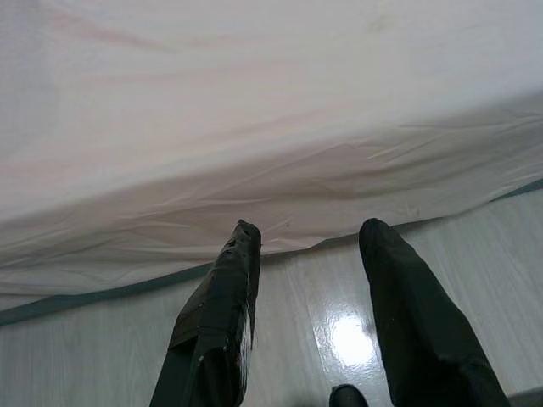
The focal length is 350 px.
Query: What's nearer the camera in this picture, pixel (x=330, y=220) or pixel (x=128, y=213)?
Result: pixel (x=128, y=213)
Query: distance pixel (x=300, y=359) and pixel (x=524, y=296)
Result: about 46.3 cm
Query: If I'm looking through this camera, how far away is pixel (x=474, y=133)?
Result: about 37.9 cm
